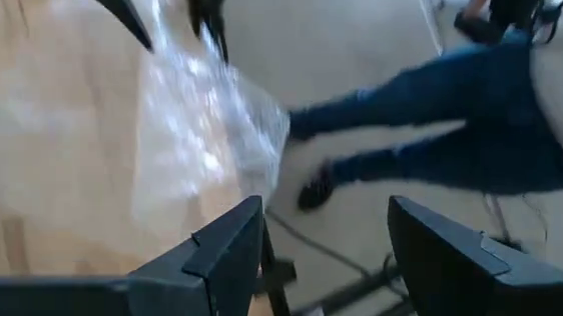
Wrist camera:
If I'm looking through this camera, how far away is the spot at pixel (332, 155) in feet?
Answer:
~4.7 feet
Depth to the spot at pixel (452, 248), please. (in feet)
Answer:
~0.2 feet
So is the spot at pixel (274, 49) further from the camera than 7 feet, would you say?
Answer:
no
The spot at pixel (322, 176) closer than the spot at pixel (482, 243)?
Answer:
no
From where this photo was taken, how far away is the spot at pixel (1, 11) in feet?
Answer:
~1.1 feet
From where this photo was taken, how far away is the spot at pixel (316, 255) in feet?
Answer:
~4.3 feet
